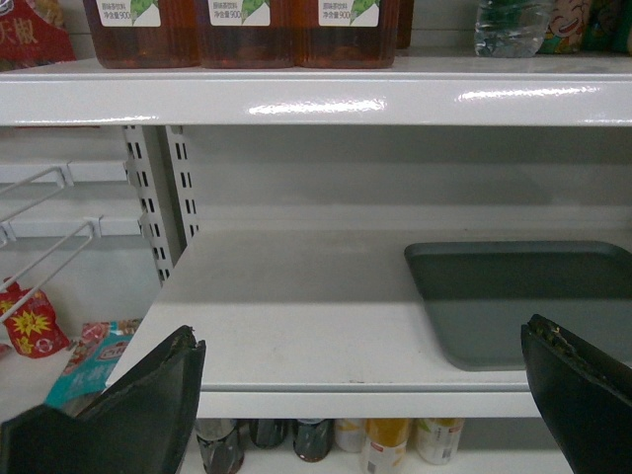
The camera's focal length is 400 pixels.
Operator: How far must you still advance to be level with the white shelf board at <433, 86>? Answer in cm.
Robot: 18.8
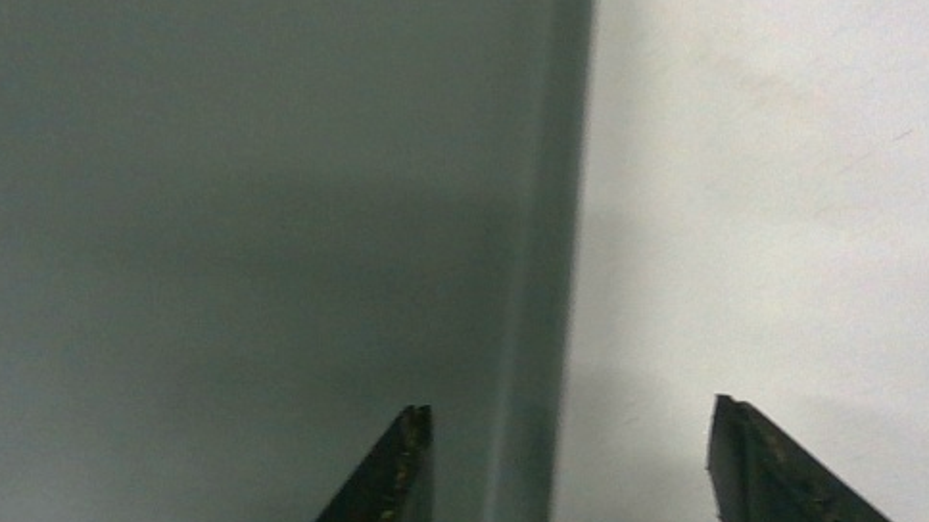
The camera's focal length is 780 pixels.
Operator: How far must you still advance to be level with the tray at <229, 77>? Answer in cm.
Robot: 7.8
